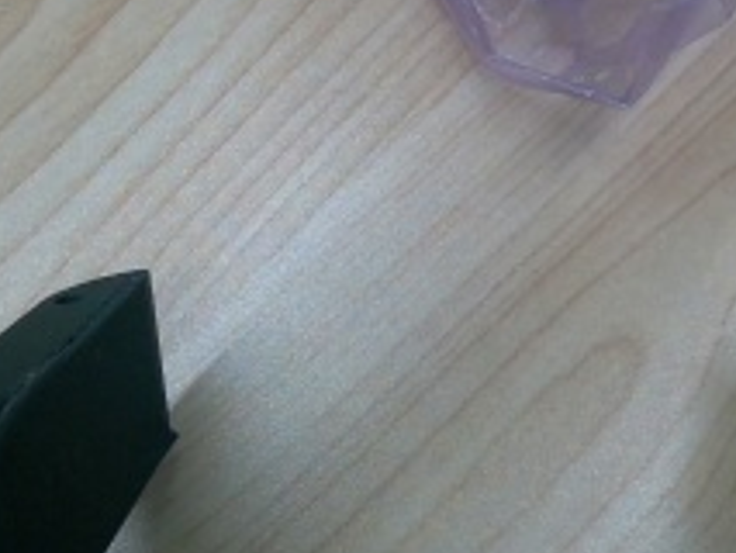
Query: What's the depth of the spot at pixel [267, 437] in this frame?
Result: 10.1 centimetres, roughly.
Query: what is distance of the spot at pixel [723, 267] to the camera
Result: Somewhere near 10.8 centimetres.
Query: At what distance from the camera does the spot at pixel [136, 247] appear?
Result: The depth is 11.6 centimetres.
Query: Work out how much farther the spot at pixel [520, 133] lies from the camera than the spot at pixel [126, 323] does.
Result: 3.6 centimetres behind.
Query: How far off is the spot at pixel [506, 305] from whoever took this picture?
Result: Looks like 10.7 centimetres.
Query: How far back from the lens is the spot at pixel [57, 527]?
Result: 7.1 centimetres.
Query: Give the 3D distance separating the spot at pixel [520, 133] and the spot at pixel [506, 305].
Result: 3.1 centimetres
